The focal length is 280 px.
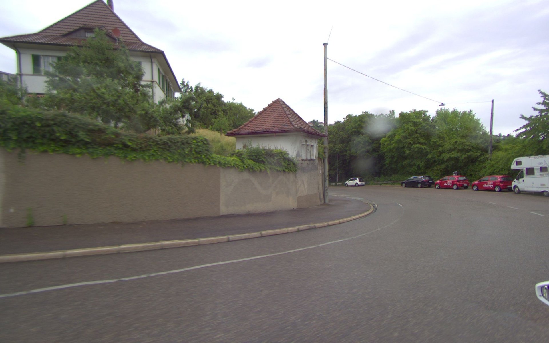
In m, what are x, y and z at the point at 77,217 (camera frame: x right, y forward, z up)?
(-5.09, 7.20, -1.08)

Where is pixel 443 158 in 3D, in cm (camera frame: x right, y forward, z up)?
(2279, 3841, 193)

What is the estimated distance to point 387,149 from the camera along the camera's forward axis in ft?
158

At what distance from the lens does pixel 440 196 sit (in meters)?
23.2

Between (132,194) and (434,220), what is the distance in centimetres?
1087

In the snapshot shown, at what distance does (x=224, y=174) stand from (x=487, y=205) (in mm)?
15463

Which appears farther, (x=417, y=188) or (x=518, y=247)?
(x=417, y=188)

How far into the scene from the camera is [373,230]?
8844mm

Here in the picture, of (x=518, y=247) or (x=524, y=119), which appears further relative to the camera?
(x=524, y=119)

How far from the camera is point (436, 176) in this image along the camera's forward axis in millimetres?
38428

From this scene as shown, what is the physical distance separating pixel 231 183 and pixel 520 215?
12095 millimetres

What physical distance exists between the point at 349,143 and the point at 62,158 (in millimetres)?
49150

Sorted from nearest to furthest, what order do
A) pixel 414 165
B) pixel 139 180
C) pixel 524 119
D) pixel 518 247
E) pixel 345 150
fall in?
pixel 518 247 → pixel 139 180 → pixel 524 119 → pixel 414 165 → pixel 345 150

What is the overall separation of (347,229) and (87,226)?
24.0 ft

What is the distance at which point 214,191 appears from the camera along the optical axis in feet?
32.6

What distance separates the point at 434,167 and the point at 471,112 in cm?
3886

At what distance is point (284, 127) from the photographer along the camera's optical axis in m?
14.0

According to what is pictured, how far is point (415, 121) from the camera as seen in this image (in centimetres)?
4225

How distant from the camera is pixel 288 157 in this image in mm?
13794

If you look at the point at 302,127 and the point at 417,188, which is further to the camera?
the point at 417,188

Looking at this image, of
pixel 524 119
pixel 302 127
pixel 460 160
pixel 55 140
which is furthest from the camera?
pixel 460 160

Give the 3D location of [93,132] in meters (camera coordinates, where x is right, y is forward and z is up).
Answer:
(-4.89, 7.54, 1.05)

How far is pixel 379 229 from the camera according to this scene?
9077 mm
